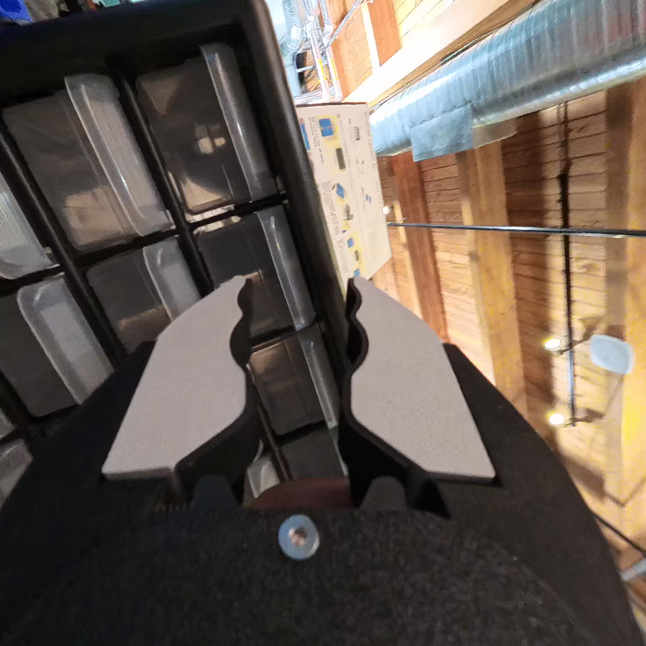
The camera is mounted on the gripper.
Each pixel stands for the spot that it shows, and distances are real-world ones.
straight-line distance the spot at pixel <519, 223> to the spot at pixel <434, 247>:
139 centimeters
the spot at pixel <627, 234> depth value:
188 centimeters
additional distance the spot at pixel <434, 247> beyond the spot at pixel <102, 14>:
446 centimeters
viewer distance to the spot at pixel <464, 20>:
221 centimeters
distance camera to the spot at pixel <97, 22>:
10 centimeters
